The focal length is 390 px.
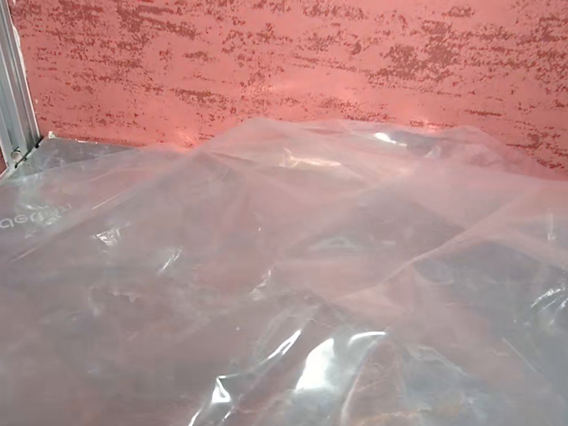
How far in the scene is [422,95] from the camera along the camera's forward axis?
17.26 inches

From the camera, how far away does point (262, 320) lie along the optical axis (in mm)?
265

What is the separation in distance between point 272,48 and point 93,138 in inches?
9.56

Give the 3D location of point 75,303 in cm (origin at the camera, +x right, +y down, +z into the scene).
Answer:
(-14.3, 5.8, 24.6)

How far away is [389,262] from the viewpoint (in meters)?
0.335

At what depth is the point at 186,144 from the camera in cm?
47.0

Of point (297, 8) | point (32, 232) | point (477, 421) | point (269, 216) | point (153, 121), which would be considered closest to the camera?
point (477, 421)

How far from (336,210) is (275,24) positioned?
18.2 cm

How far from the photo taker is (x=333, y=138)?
0.440m

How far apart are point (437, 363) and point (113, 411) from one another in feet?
0.666

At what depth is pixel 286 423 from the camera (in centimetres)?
21.3

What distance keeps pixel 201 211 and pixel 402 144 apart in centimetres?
22.2

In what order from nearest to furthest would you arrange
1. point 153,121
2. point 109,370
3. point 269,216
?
point 109,370 → point 269,216 → point 153,121

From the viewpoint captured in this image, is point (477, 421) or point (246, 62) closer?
point (477, 421)

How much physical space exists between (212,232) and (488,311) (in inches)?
8.58

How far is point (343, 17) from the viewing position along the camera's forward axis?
39.4 cm

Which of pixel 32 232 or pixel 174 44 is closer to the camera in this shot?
pixel 32 232

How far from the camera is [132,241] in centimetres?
30.2

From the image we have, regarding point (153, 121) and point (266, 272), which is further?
point (153, 121)

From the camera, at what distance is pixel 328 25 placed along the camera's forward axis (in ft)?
1.306

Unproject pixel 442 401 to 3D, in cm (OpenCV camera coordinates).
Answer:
(9.3, 10.6, 24.3)

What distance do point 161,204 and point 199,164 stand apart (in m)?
0.078

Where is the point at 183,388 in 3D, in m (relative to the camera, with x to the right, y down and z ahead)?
(-0.059, 0.096, 0.215)
